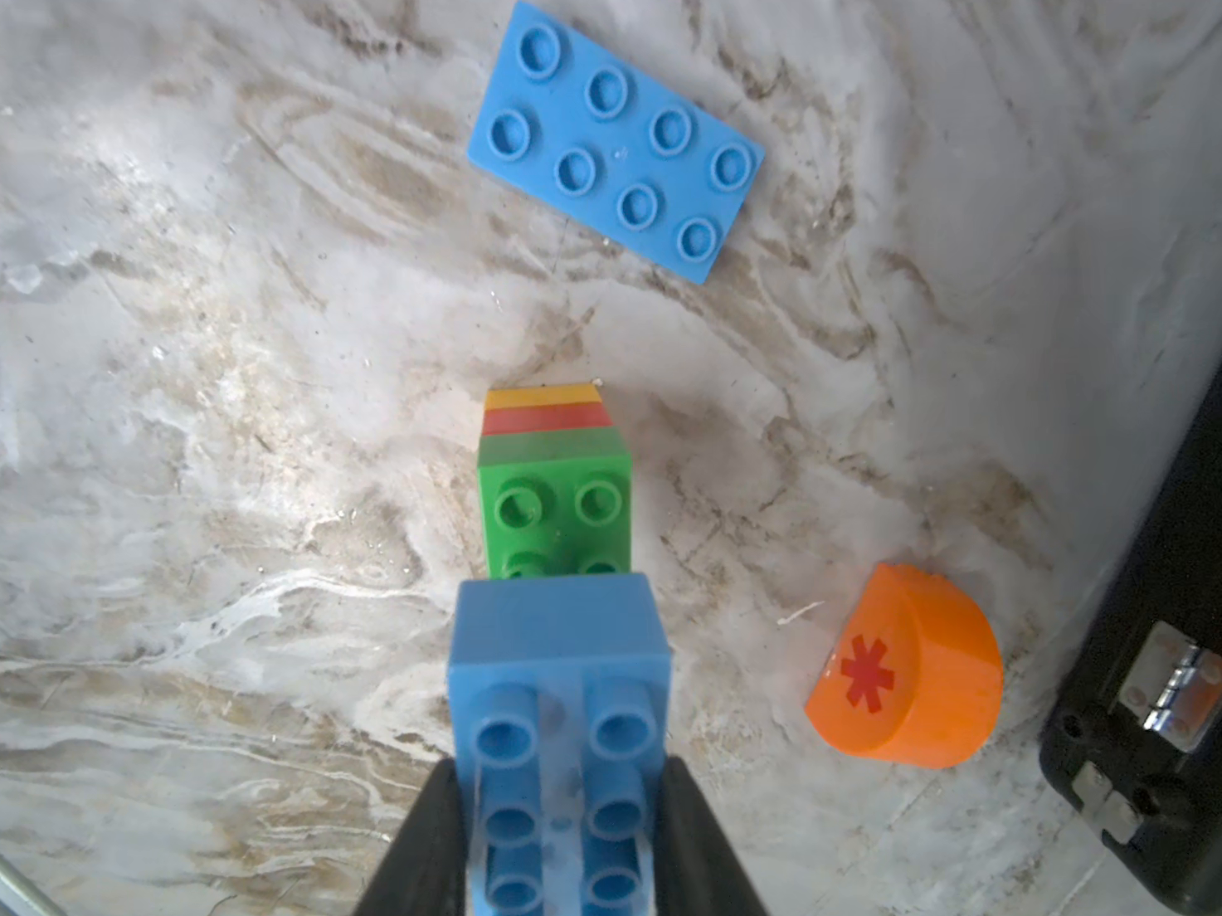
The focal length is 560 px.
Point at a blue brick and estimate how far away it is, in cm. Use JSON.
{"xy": [588, 133], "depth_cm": 12.6}
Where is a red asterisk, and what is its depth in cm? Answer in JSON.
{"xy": [865, 669], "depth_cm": 19.2}
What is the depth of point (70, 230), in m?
0.141
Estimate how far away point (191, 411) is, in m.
0.159
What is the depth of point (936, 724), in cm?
17.5
